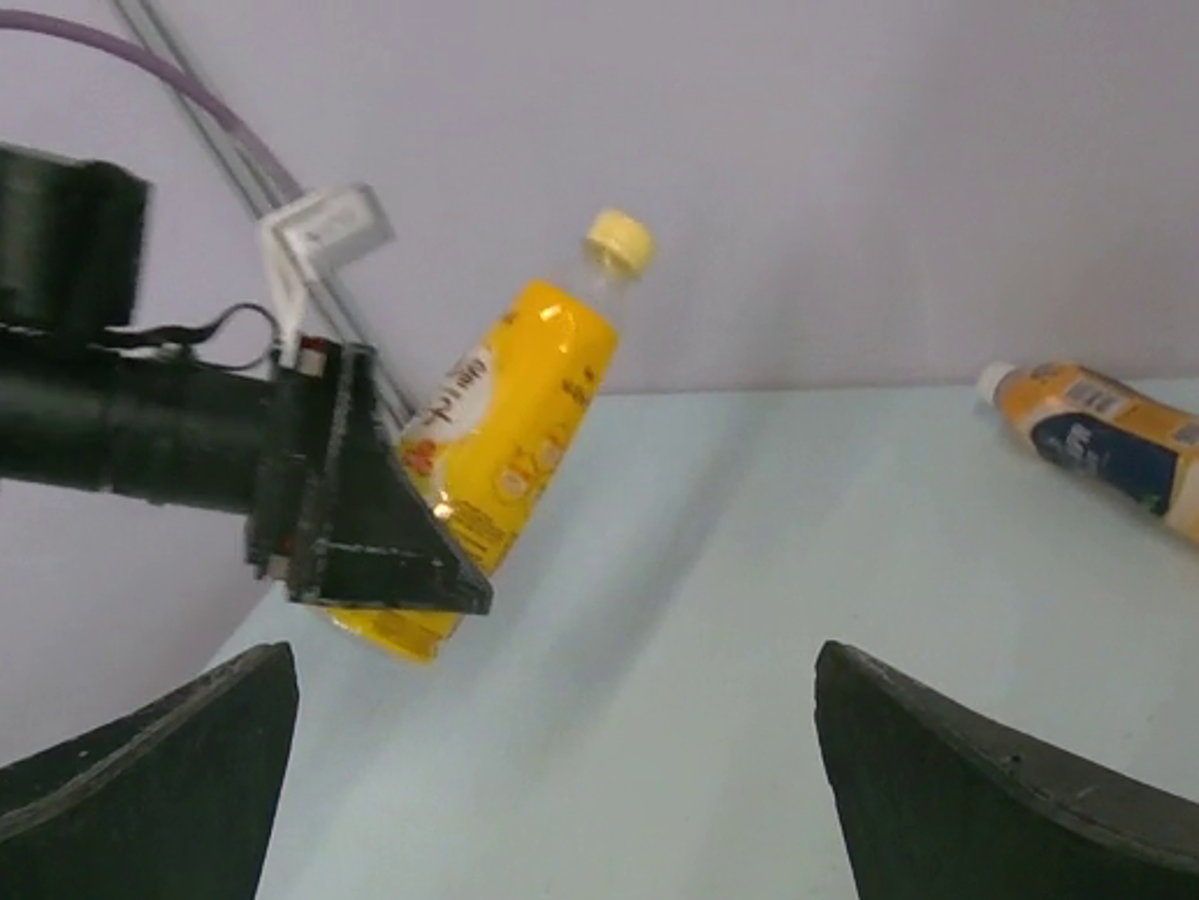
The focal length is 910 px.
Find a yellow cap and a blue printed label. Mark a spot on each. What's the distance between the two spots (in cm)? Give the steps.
Yellow cap: pixel (625, 237), depth ≈ 39.5 cm
Blue printed label: pixel (1077, 441), depth ≈ 54.2 cm
Offset across the image ≈ 29.2 cm
Depth offset = 54.2 - 39.5 = 14.7 cm
Distance = √(offset across the image² + depth offset²) = √(29.2² + 14.7²) = 32.7 cm
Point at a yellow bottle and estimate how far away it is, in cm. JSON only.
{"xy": [485, 446], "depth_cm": 38.5}
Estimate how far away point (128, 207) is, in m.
0.312
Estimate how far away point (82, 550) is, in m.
0.821
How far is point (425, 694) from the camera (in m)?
0.703
